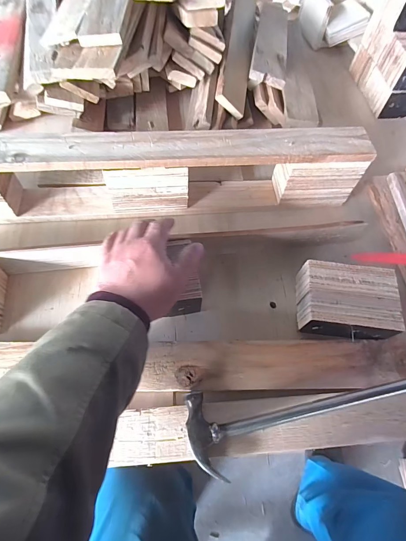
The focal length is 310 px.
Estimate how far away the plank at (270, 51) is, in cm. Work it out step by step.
Edges: (274, 3), (266, 83)
Real span ~ 16.4 cm
Apparent span = sqrt((274 - 266)**2 + (83 - 3)**2) = 80 px
Depth = focal length * real span / apparent span = 310 * 16.4 / 80 = 63.5 cm
